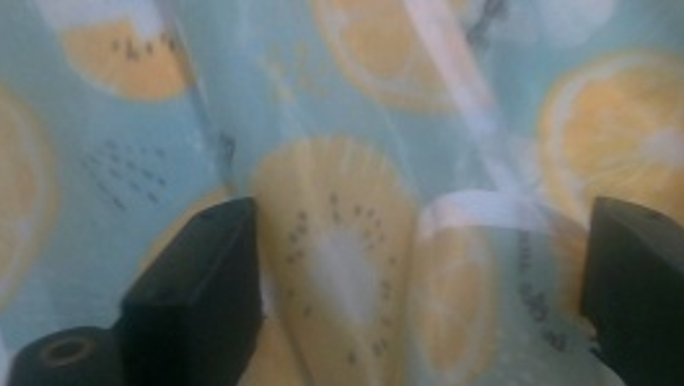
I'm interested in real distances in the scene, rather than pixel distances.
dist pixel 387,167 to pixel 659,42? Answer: Around 2.9 inches.
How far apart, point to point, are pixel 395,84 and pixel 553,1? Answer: ~2.1 inches
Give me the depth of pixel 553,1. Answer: It's 4.9 inches away.
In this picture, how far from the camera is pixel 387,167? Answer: The depth is 3.7 inches.
